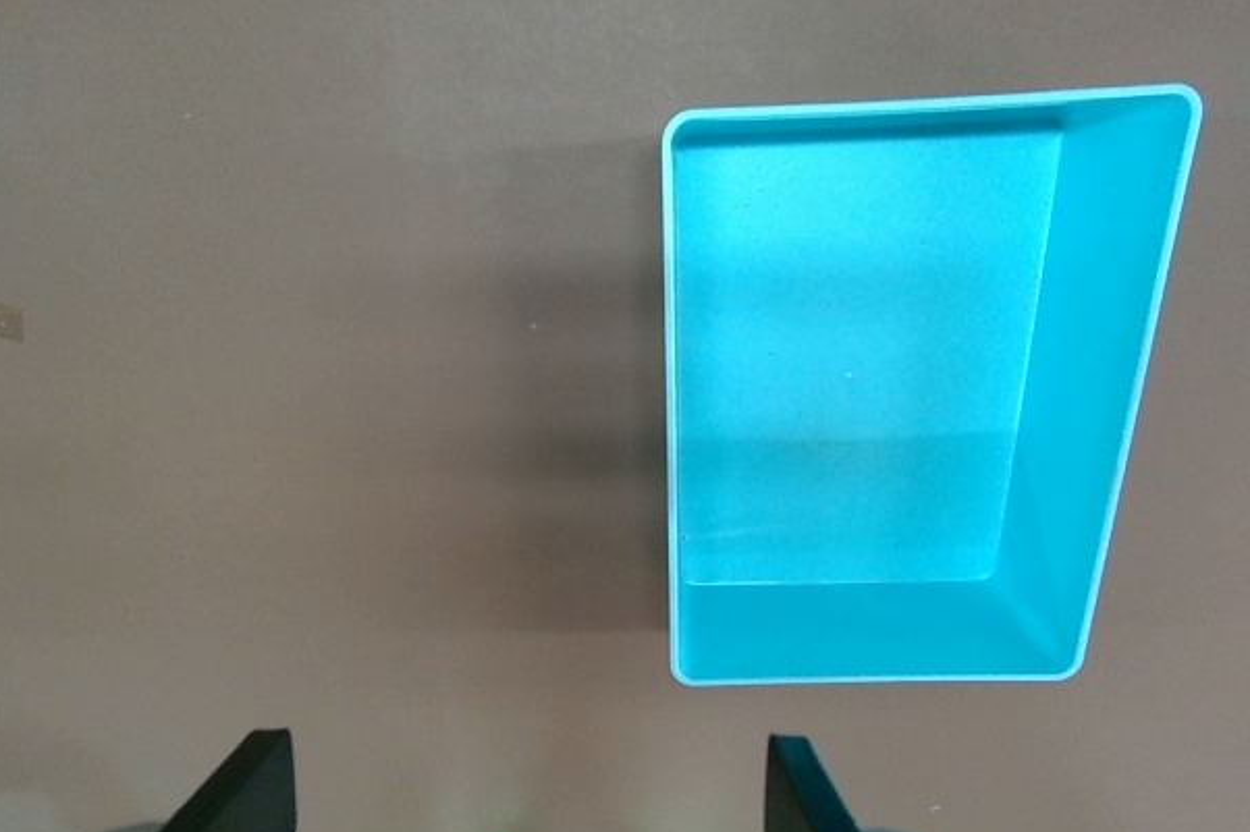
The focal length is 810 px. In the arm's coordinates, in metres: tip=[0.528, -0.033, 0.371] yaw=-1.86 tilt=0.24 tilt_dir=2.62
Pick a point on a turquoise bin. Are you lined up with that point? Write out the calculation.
Turquoise bin: pixel (914, 285)
Going straight down, the gripper lands at: (600, 355)
Gap right in the image ≈ 0.192 m
Gap up in the image ≈ 0.045 m
Image right, in the arm's axes = (cos(yaw), sin(yaw)) = (cos(-1.86), sin(-1.86)) = (-0.285, -0.958)
Image up, in the arm's axes = (-sin(yaw), cos(yaw)) = (0.958, -0.285)
Move = gap right × image right + gap up × image up = 0.192 × (-0.285, -0.958) + 0.045 × (0.958, -0.285) = (-0.012, -0.197) m
Goal = tip + move = (0.528, -0.033) + (-0.012, -0.197) = (0.516, -0.230) m
Distance to move = √((-0.012)² + (-0.197)²) = 0.197 m
Lined up (within 0.02 m)? 0.197 ≥ 0.02, so no
